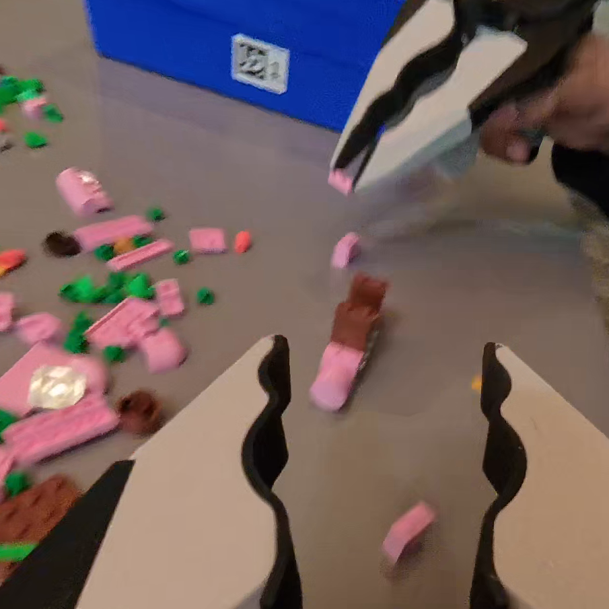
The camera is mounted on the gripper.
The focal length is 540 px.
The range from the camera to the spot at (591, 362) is 11.4 in.
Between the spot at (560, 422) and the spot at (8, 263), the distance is 10.3 in.
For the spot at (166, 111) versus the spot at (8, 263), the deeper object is the spot at (166, 111).
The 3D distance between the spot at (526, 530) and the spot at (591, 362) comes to 10.1 in.
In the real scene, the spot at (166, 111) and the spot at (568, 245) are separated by 12.3 in, point to point.
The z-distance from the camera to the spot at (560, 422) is 3.7 in.
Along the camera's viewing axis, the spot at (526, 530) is 2.8 in out.
